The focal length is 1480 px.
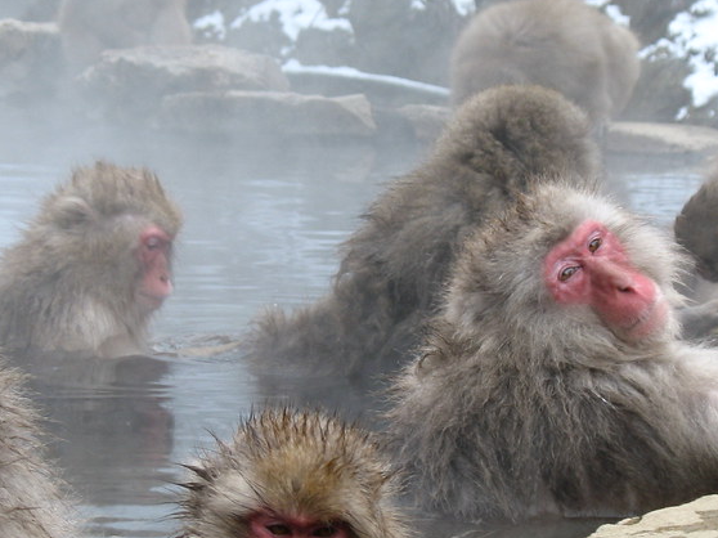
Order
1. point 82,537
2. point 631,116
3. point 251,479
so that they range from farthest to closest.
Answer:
point 631,116
point 82,537
point 251,479

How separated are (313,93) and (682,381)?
12.5 meters

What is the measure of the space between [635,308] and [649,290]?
72 mm

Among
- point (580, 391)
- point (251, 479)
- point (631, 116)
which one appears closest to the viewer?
point (251, 479)

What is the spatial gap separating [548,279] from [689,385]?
50 cm

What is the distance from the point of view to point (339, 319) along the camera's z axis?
598cm

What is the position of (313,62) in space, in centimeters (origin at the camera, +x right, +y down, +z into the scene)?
(-52, -236, 1717)

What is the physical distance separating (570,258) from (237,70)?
424 inches

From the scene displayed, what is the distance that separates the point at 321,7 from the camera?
17409mm

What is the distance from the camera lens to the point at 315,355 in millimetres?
6107

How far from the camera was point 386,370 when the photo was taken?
5862 millimetres

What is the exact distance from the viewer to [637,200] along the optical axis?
9.96 m

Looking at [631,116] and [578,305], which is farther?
[631,116]

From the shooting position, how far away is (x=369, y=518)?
282cm

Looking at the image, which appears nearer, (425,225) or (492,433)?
(492,433)

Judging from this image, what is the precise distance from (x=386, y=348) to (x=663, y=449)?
76.5 inches

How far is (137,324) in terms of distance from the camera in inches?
257

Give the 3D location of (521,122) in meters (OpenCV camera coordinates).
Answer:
(0.60, -0.54, 5.54)

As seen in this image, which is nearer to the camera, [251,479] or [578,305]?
[251,479]

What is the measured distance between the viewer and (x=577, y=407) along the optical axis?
4.00 meters

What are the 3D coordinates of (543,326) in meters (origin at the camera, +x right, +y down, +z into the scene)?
(0.50, 0.16, 4.02)

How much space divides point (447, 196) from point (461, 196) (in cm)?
6

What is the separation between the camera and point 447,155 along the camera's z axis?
564 cm
